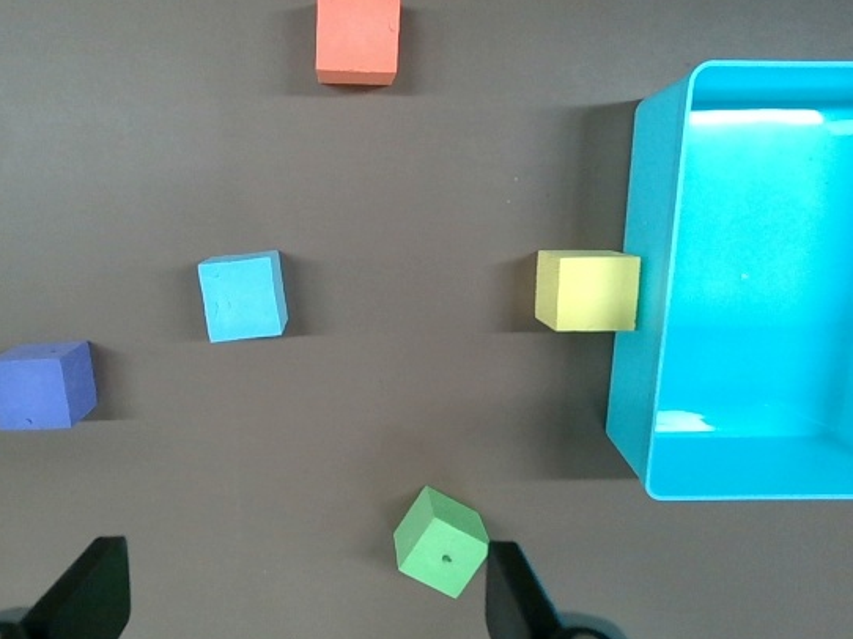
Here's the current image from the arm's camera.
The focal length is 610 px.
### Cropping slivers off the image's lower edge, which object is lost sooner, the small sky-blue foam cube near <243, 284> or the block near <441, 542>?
the block

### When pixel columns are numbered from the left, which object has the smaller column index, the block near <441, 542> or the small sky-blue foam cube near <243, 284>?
the small sky-blue foam cube

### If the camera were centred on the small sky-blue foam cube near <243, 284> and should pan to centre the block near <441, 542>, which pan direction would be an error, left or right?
left

